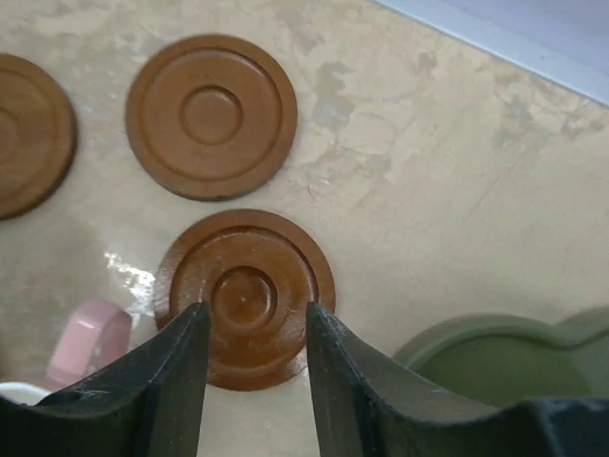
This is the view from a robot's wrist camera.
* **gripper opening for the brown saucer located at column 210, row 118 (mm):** 108
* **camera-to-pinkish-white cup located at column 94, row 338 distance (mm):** 184
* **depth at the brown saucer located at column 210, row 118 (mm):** 292
